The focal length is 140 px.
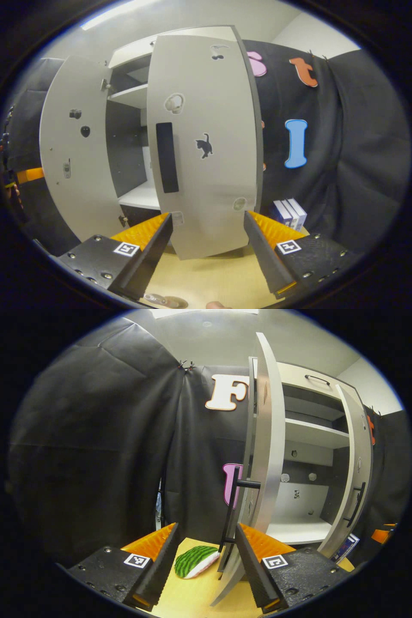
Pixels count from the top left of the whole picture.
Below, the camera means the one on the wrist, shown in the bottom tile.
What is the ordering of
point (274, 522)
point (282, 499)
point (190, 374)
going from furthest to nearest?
point (190, 374) → point (282, 499) → point (274, 522)

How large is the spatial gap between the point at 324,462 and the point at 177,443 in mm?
761

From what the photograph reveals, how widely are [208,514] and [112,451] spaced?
0.598 m

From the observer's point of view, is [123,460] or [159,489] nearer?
[123,460]

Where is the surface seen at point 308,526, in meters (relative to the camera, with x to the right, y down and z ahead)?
(0.444, 0.311, 0.415)

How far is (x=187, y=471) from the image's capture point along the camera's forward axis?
69.3cm

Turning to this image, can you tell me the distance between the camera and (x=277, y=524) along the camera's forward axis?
474 mm

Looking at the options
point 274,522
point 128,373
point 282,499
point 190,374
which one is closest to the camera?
point 128,373

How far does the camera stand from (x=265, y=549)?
78 millimetres

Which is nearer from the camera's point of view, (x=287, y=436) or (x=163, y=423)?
(x=287, y=436)

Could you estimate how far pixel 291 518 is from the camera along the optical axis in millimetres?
545

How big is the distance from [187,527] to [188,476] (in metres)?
0.371

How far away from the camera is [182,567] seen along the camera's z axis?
0.455m

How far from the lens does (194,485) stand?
0.703 metres

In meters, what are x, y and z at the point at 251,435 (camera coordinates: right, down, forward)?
(0.110, -0.079, 0.317)

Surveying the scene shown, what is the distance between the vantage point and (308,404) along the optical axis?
0.412m

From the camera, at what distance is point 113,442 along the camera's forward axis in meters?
0.357

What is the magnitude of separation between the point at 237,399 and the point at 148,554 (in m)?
0.738

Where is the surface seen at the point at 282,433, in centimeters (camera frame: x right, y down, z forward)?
(7.2, -3.2, 11.3)

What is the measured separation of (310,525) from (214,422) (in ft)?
2.430

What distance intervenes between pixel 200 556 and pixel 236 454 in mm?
592

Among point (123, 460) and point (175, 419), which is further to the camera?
point (175, 419)

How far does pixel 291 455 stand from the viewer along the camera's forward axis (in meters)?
0.562
